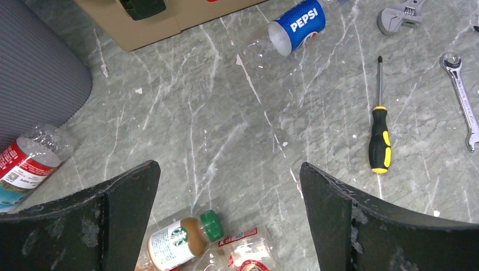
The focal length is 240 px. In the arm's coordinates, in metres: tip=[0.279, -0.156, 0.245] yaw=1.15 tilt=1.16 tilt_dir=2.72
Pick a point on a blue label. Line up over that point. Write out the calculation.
Blue label: at (303, 20)
Where the gripper would land: (235, 189)
Offset right in the image ≈ 0.103 m
Offset up in the image ≈ 0.252 m
Image right, in the arm's axes = (cos(yaw), sin(yaw)) = (cos(1.15), sin(1.15)) = (0.408, 0.913)
Image up, in the arm's axes = (-sin(yaw), cos(yaw)) = (-0.913, 0.408)
Move = offset right × image right + offset up × image up = 0.103 × (0.408, 0.913) + 0.252 × (-0.913, 0.408) = (-0.188, 0.197) m
Goal = tip + move = (0.279, -0.156) + (-0.188, 0.197) = (0.091, 0.041) m
Length of the move = √((-0.188)² + 0.197²) = 0.272 m
Lined up before moving (within 0.02 m)? 0.272 ≥ 0.02, so no
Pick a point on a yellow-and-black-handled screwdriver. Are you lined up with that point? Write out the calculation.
Yellow-and-black-handled screwdriver: at (379, 144)
Where the gripper would land: (235, 189)
Offset right in the image ≈ 0.212 m
Offset up in the image ≈ 0.064 m
Image right, in the arm's axes = (cos(yaw), sin(yaw)) = (cos(1.15), sin(1.15)) = (0.408, 0.913)
Image up, in the arm's axes = (-sin(yaw), cos(yaw)) = (-0.913, 0.408)
Move = offset right × image right + offset up × image up = 0.212 × (0.408, 0.913) + 0.064 × (-0.913, 0.408) = (0.028, 0.220) m
Goal = tip + move = (0.279, -0.156) + (0.028, 0.220) = (0.307, 0.064) m
Length of the move = √(0.028² + 0.220²) = 0.222 m
Lined up (within 0.02 m)? 0.222 ≥ 0.02, so no
